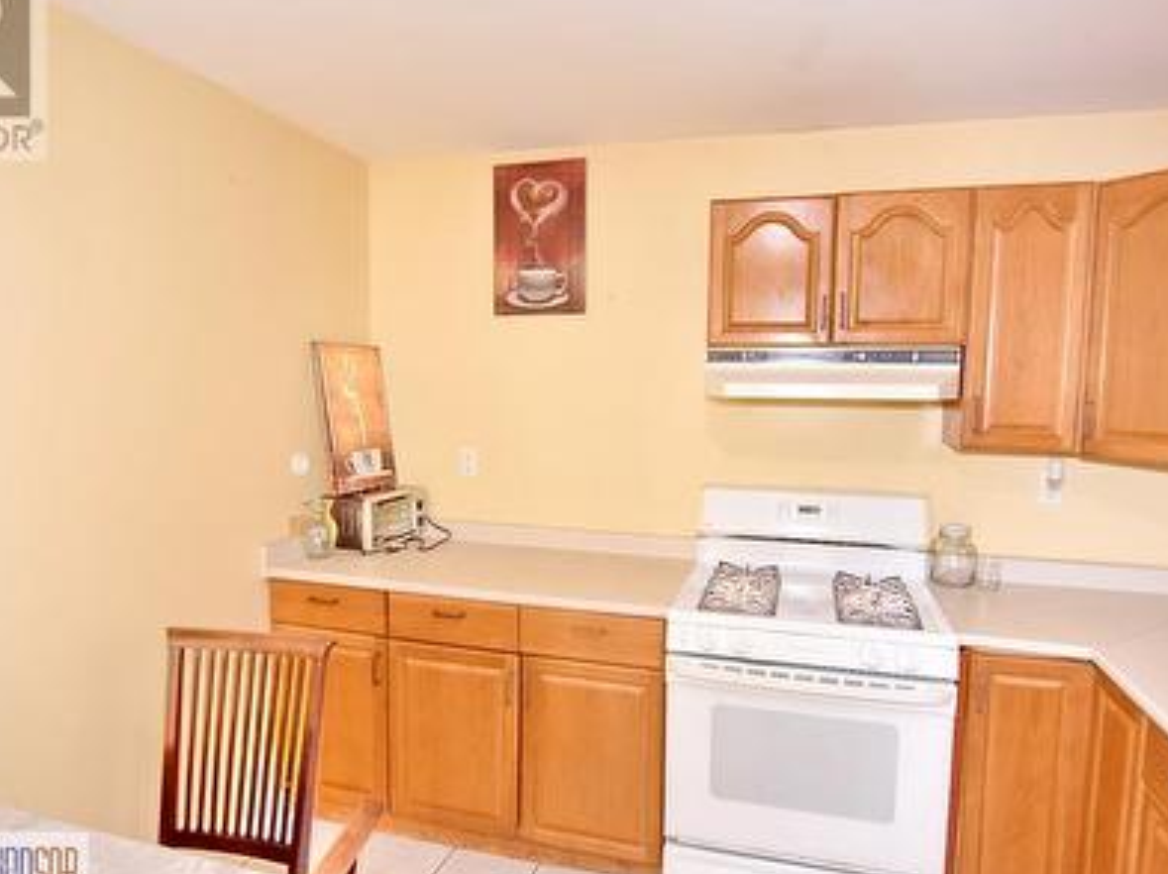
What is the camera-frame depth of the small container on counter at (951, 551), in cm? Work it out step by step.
Edge pixels: (954, 523), (954, 587)
Real size across the view: about 20.6 cm
Size in the image = 587 - 523 = 64 px
Focal length: about 720 px
Distance = focal length * real size / size in the image = 720 * 20.6 / 64 = 231.8 cm
